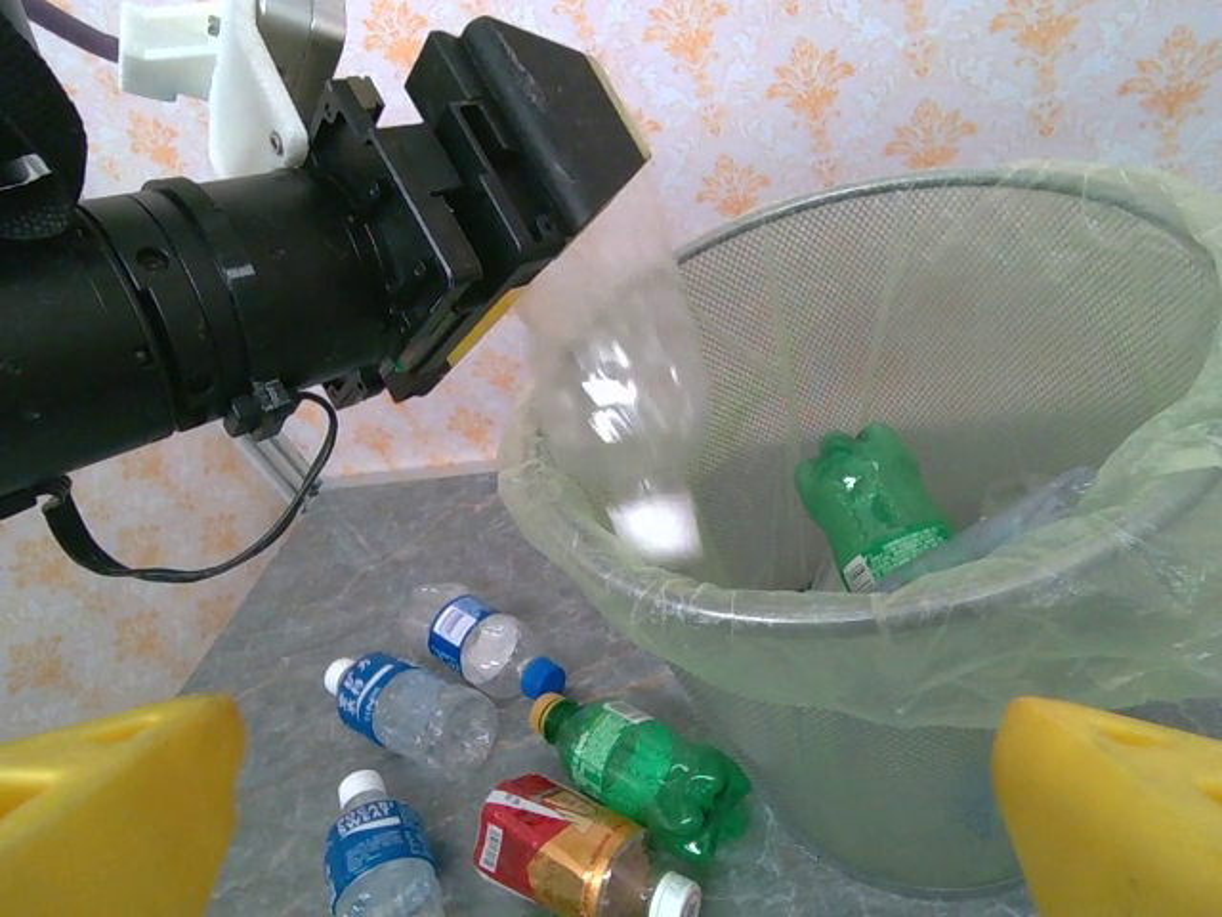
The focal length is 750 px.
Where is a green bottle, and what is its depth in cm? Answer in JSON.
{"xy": [625, 759], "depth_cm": 44.0}
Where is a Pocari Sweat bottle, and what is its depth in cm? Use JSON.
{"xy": [379, 858], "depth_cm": 45.0}
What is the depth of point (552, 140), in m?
0.187
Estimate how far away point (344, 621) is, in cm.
72.1
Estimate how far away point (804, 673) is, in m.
0.215
